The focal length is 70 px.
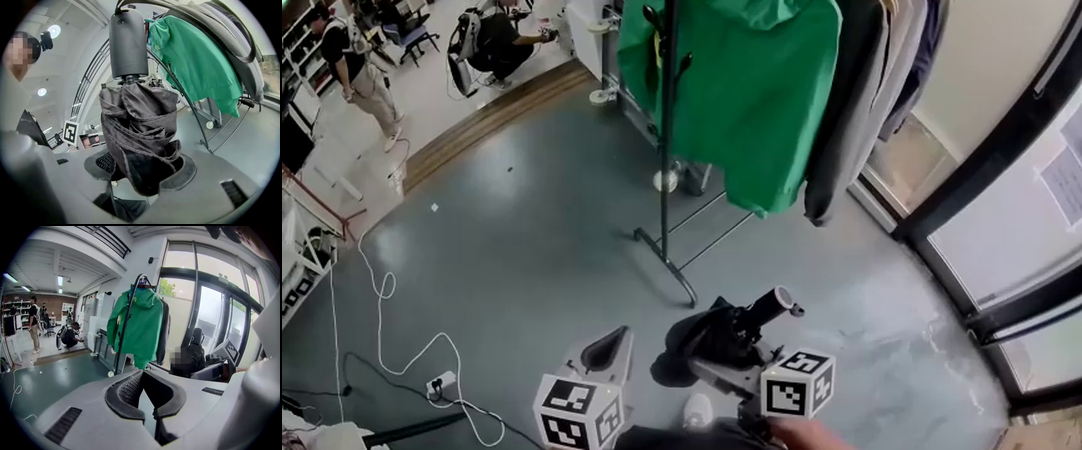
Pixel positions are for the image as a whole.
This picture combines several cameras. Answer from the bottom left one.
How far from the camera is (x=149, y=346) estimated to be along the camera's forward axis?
22.20 inches

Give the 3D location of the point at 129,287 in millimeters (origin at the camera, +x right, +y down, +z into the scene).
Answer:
(-306, -1326, 1471)

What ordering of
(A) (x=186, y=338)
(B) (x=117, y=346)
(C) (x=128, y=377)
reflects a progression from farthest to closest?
(A) (x=186, y=338)
(B) (x=117, y=346)
(C) (x=128, y=377)

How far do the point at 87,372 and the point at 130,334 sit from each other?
4.241 feet

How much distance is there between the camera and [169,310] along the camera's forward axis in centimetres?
144.3

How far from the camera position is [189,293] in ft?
3.89

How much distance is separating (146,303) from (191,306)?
1.36 m

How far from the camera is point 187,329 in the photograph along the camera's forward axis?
1.26 m

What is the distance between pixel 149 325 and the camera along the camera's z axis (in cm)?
55.5

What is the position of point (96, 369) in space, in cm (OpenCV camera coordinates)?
(-95.7, 69.3, 118.5)

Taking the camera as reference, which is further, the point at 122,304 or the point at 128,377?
the point at 122,304

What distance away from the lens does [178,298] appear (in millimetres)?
1318

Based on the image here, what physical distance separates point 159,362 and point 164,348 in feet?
0.56

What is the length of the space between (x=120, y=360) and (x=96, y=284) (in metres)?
3.58

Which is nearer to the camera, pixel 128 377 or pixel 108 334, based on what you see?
pixel 128 377

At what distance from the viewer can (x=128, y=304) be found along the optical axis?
45.2 centimetres

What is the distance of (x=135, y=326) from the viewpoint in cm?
58.5
